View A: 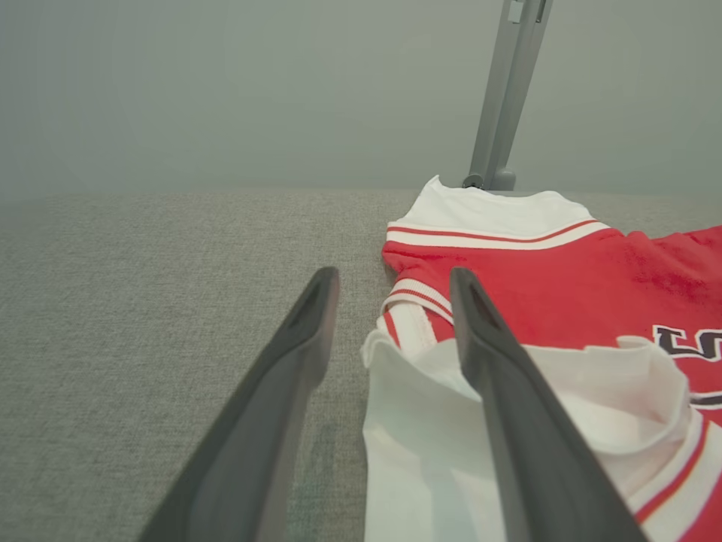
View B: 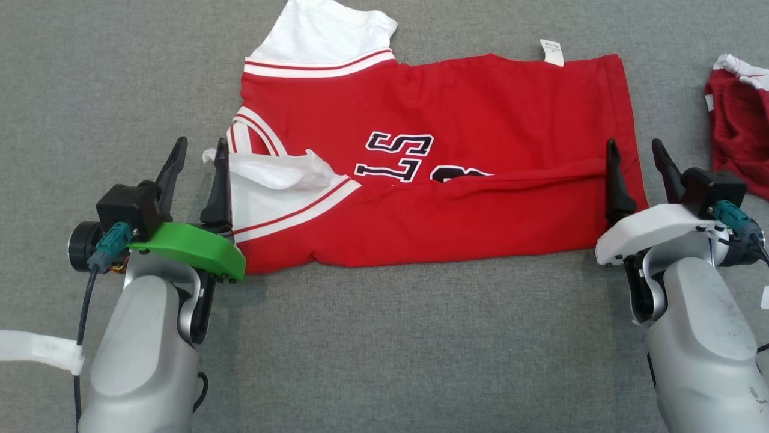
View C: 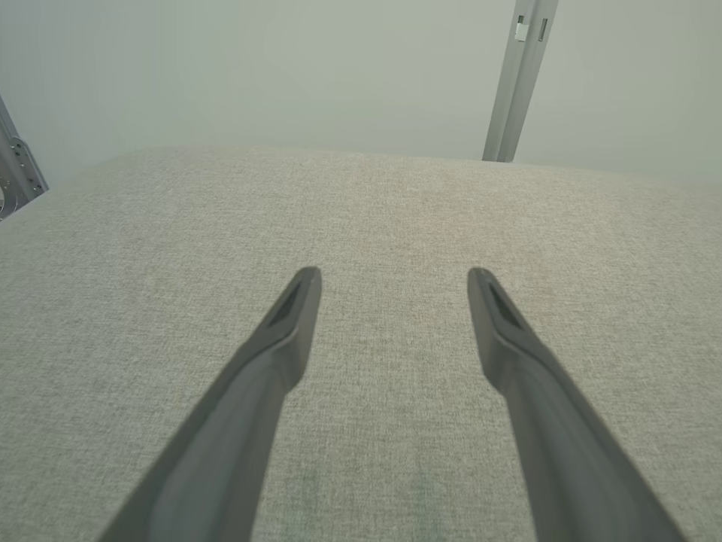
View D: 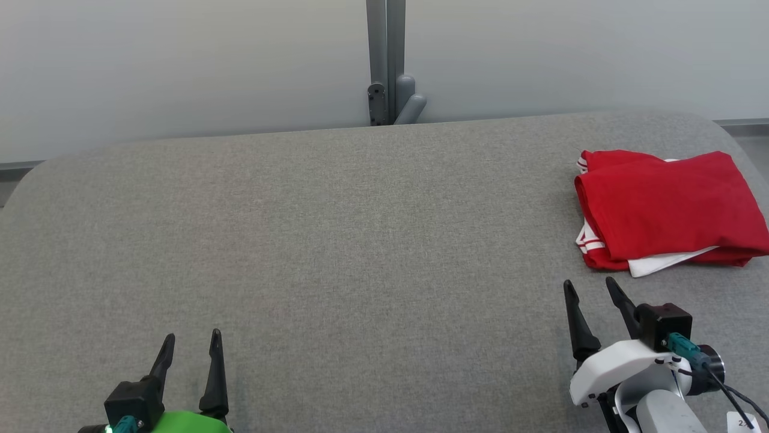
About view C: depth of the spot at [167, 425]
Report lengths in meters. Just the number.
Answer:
0.175
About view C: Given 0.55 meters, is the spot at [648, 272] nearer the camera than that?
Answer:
Yes
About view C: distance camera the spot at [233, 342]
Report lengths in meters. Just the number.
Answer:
0.208
